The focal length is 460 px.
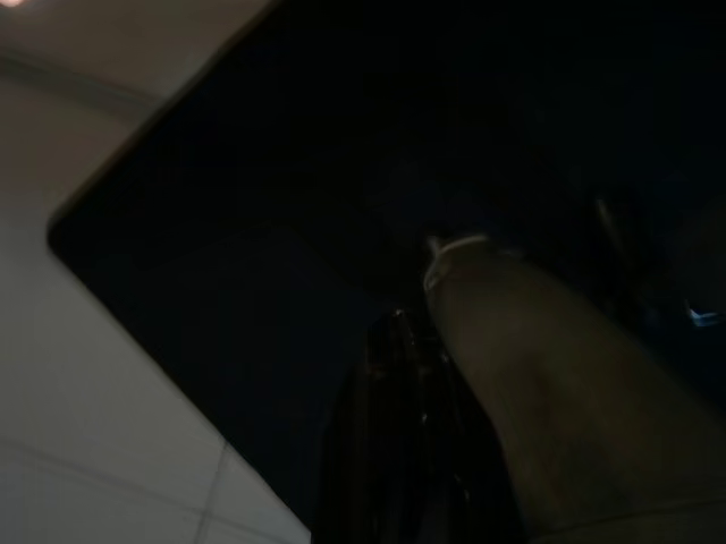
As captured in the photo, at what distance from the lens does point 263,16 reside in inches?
24.28

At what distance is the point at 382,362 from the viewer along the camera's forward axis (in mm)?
86

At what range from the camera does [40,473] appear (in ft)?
2.547

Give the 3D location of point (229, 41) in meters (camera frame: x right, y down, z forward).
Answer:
(-0.185, -0.309, 0.620)

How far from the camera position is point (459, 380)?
0.083m

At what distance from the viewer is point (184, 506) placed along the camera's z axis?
75.2cm

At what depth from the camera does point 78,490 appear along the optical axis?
775 millimetres

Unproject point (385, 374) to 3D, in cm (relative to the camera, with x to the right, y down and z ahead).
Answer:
(0.3, 1.8, 8.3)

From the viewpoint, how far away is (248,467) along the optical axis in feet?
2.380

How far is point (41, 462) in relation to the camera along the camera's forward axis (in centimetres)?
77.3

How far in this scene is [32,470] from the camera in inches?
30.60

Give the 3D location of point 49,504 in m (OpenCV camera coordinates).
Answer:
(-0.539, 0.396, 0.783)
